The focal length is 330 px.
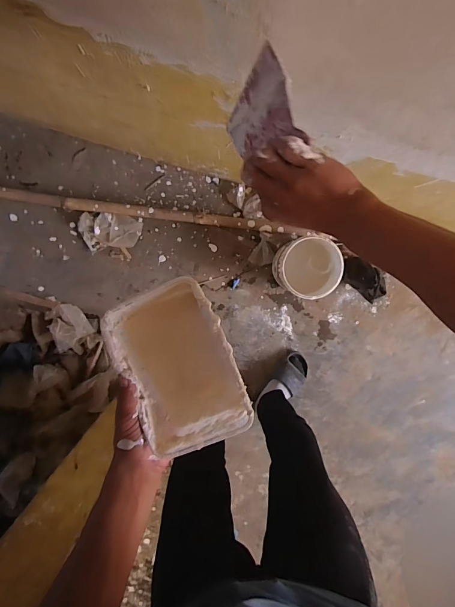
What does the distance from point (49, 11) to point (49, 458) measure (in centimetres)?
109.6

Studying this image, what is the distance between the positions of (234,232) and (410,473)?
3.653 feet

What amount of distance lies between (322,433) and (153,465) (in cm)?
95.1

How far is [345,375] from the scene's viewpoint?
118.5 centimetres

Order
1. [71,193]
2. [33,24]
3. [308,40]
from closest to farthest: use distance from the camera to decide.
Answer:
[308,40], [33,24], [71,193]

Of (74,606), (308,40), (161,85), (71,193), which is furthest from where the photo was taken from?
(71,193)

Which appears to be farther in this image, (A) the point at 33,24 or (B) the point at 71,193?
(B) the point at 71,193

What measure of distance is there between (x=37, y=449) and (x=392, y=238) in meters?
1.12

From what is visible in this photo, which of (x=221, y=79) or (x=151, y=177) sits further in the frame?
(x=151, y=177)

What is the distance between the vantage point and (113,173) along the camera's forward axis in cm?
109.2

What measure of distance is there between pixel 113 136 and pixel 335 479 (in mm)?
1341

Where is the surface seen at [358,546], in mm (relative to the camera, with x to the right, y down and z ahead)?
(214, 399, 548)

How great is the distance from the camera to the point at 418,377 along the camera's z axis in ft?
4.22

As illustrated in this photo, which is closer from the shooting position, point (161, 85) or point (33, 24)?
point (33, 24)

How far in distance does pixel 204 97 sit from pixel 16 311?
0.87 m

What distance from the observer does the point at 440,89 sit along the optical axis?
0.40 meters

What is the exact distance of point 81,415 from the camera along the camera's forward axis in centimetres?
109.8

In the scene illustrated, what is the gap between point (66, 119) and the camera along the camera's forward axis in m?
0.95

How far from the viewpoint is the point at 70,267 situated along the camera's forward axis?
43.99 inches

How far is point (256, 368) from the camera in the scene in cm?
114.6

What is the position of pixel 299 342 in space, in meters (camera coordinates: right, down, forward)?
(0.254, 0.136, 1.169)

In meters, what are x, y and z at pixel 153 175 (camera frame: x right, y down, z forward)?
(-0.243, -0.421, 1.095)

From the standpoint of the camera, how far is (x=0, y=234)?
109.7 centimetres
